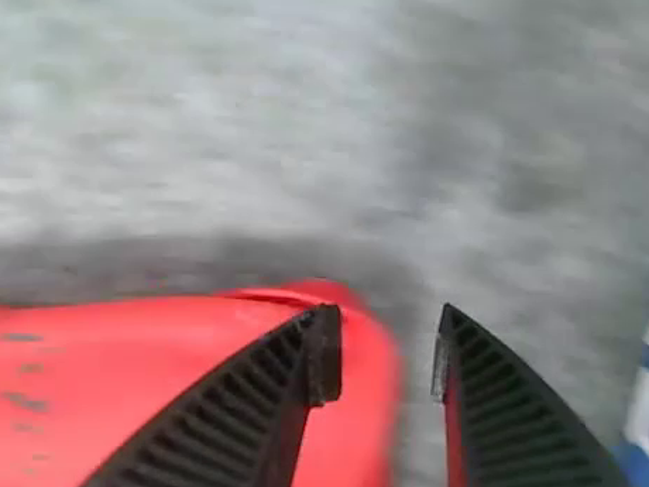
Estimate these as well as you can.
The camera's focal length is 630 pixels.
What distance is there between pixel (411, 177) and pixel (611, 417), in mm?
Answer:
About 87mm.
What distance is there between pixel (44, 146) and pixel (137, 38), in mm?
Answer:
About 34mm.
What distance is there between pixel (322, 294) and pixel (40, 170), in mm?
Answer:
About 71mm.
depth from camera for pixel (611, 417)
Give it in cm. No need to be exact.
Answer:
Its depth is about 17cm.
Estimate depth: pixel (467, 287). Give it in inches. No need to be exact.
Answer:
Maybe 6in.
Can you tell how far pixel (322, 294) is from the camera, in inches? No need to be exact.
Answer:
Looks like 6in.
